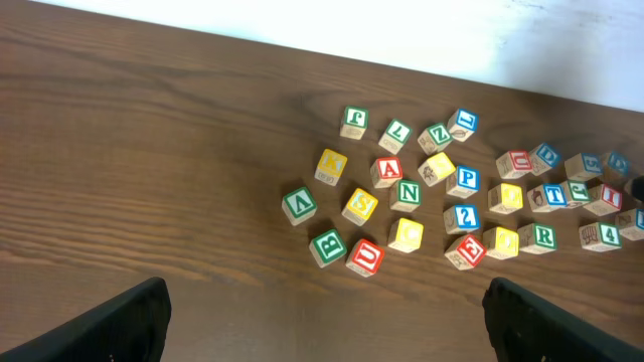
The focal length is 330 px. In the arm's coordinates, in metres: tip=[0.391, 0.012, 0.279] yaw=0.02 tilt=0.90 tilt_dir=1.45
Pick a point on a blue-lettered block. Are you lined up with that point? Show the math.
Blue-lettered block: at (459, 216)
Spot straight below the gripper: (276, 322)
Offset right in the picture ~ 0.214 m
Offset up in the picture ~ 0.121 m
Picture right, in the arm's axes = (cos(yaw), sin(yaw)) = (cos(0.02), sin(0.02)) = (1.000, 0.020)
Picture up, in the arm's axes = (-sin(yaw), cos(yaw)) = (-0.020, 1.000)
Move = offset right * picture right + offset up * picture up = 0.214 * (1.000, 0.020) + 0.121 * (-0.020, 1.000) = (0.212, 0.125) m
New position = tip + move = (0.391, 0.012) + (0.212, 0.125) = (0.603, 0.137) m
Distance to move = sqrt(0.212**2 + 0.125**2) = 0.246 m
Lined up (within 0.02 m)? 0.246 >= 0.02, so no
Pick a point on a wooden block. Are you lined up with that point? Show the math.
Wooden block: at (367, 254)
Spot straight below the gripper: (276, 322)
Offset right in the picture ~ 0.095 m
Offset up in the picture ~ 0.069 m
Picture right, in the arm's axes = (cos(yaw), sin(yaw)) = (cos(0.02), sin(0.02)) = (1.000, 0.020)
Picture up, in the arm's axes = (-sin(yaw), cos(yaw)) = (-0.020, 1.000)
Move = offset right * picture right + offset up * picture up = 0.095 * (1.000, 0.020) + 0.069 * (-0.020, 1.000) = (0.094, 0.071) m
New position = tip + move = (0.391, 0.012) + (0.094, 0.071) = (0.485, 0.083) m
Distance to move = sqrt(0.094**2 + 0.071**2) = 0.118 m
Lined up (within 0.02 m)? 0.118 >= 0.02, so no
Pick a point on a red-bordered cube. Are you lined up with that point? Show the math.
Red-bordered cube: at (385, 169)
Spot straight below the gripper: (276, 322)
Offset right in the picture ~ 0.124 m
Offset up in the picture ~ 0.177 m
Picture right, in the arm's axes = (cos(yaw), sin(yaw)) = (cos(0.02), sin(0.02)) = (1.000, 0.020)
Picture up, in the arm's axes = (-sin(yaw), cos(yaw)) = (-0.020, 1.000)
Move = offset right * picture right + offset up * picture up = 0.124 * (1.000, 0.020) + 0.177 * (-0.020, 1.000) = (0.120, 0.179) m
New position = tip + move = (0.391, 0.012) + (0.120, 0.179) = (0.511, 0.191) m
Distance to move = sqrt(0.120**2 + 0.179**2) = 0.216 m
Lined up (within 0.02 m)? 0.216 >= 0.02, so no
